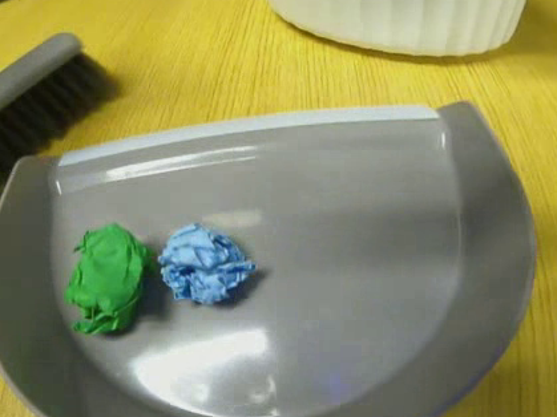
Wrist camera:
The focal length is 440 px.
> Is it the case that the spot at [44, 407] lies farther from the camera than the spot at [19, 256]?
No.
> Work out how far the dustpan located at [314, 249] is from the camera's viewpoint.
18.1 centimeters.
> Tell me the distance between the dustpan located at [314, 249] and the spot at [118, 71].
21.2 centimeters.
